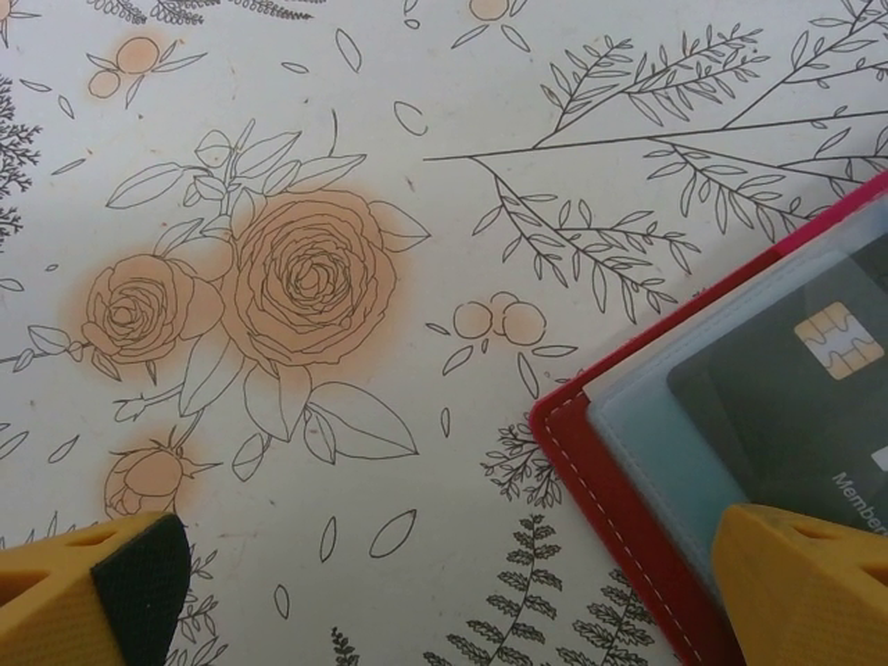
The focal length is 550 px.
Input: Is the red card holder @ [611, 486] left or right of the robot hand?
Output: right
